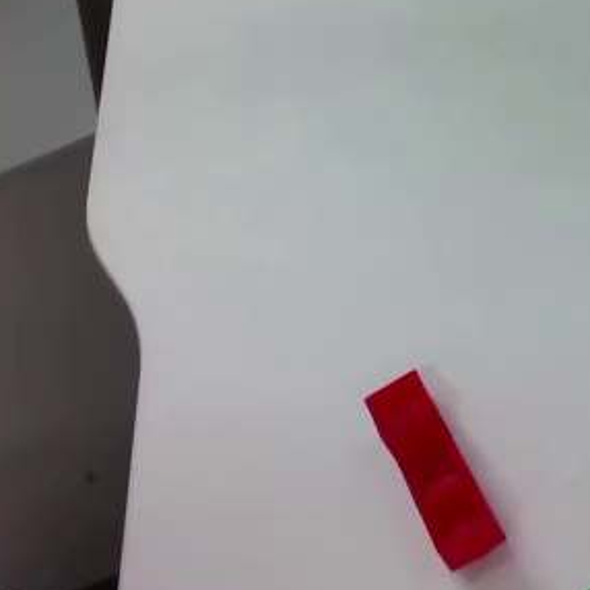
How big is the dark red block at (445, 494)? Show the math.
Actual size ≈ 4.9 cm
Edge pixels: (388, 385), (478, 557)
Size in the image = √((478 - 388)² + (557 - 385)²) = 194 px
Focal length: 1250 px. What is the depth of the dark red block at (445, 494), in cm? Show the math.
Depth = focal length · actual size / size in the image = 1250 · 4.9 / 194 = 31.6 cm
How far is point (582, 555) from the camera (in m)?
0.289
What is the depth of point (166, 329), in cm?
36.0
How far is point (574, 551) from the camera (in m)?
0.290
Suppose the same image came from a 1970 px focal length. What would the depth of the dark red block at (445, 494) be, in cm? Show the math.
Depth = focal length · actual size / size in the image = 1970 · 4.9 / 194 = 49.8 cm
